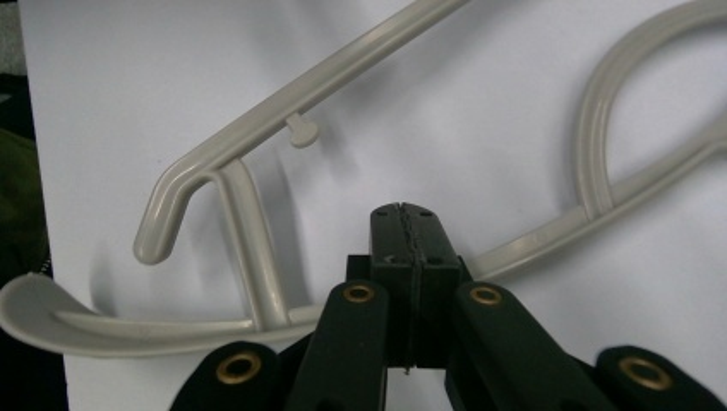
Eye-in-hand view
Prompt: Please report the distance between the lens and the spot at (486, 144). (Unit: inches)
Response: 5.6 in.

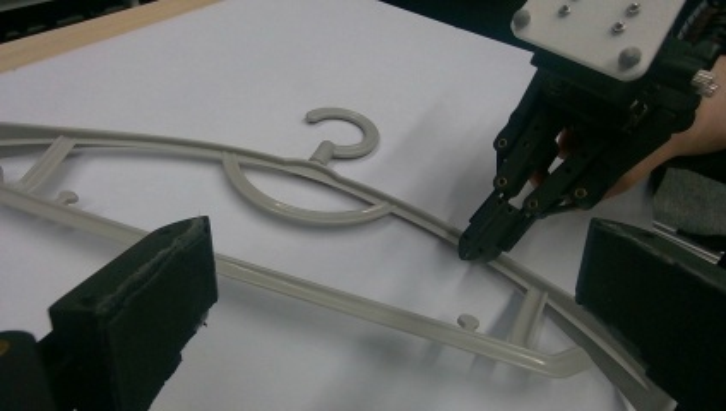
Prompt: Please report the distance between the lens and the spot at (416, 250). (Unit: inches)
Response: 9.3 in.

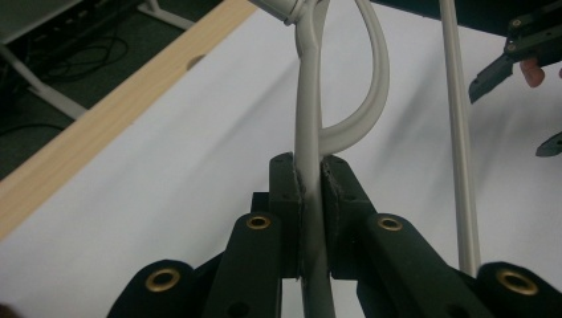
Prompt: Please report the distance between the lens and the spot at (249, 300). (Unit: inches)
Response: 1.9 in.

